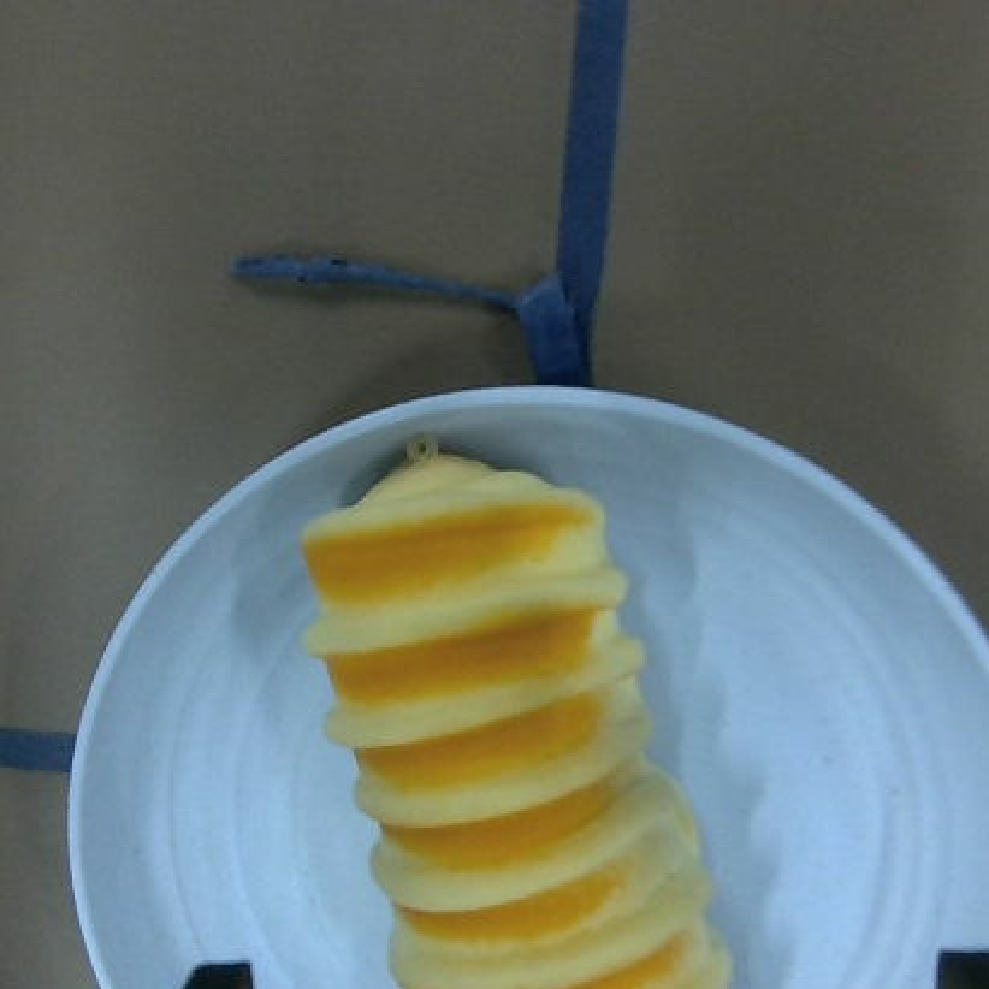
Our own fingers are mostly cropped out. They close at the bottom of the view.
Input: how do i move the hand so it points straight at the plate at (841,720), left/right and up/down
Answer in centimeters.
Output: 5.8 centimeters right and 1.9 centimeters up.
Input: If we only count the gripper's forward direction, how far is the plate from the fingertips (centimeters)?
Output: 7.7 centimeters.
